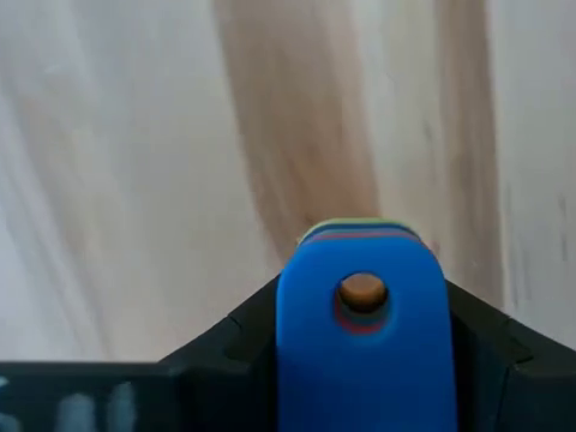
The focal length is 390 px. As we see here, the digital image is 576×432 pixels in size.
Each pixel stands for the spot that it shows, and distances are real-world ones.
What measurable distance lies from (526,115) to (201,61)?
4.44 inches

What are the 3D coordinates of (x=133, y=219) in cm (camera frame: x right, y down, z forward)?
(-5.4, 0.1, 14.4)

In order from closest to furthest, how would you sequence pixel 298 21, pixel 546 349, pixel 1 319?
1. pixel 546 349
2. pixel 298 21
3. pixel 1 319

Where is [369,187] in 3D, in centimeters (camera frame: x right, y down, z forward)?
(2.9, -1.0, 13.7)

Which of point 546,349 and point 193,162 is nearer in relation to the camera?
point 546,349

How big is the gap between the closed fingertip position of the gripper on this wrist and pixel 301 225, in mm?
40

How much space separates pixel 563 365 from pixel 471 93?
0.100 meters

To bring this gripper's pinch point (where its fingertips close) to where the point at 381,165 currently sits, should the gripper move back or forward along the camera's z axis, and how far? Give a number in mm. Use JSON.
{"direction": "forward", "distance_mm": 27}

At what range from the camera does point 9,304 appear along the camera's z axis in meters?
0.153

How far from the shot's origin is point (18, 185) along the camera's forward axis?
143mm

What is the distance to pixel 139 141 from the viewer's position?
137 millimetres

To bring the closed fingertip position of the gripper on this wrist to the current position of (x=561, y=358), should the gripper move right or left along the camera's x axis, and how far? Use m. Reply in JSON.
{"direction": "right", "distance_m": 0.022}

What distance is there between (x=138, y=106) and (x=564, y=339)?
18.5 cm

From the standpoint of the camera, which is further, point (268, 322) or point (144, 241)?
point (144, 241)

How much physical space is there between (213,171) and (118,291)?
0.058 m

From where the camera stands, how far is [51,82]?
13.4 centimetres

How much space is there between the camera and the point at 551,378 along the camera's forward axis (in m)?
0.047

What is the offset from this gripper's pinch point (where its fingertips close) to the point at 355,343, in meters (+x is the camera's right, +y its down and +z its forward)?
(-0.009, 0.003, -0.040)

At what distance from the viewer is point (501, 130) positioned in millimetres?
130

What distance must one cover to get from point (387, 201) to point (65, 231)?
0.115m

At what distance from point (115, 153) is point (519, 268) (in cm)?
15.3

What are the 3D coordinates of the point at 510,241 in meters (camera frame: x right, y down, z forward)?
(0.084, 0.010, 0.139)

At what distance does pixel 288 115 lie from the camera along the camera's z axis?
0.133 m

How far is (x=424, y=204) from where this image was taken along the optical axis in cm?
13.7

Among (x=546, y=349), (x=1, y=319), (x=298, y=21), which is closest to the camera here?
(x=546, y=349)

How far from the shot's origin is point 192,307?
151 mm

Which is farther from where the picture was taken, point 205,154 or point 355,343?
point 205,154
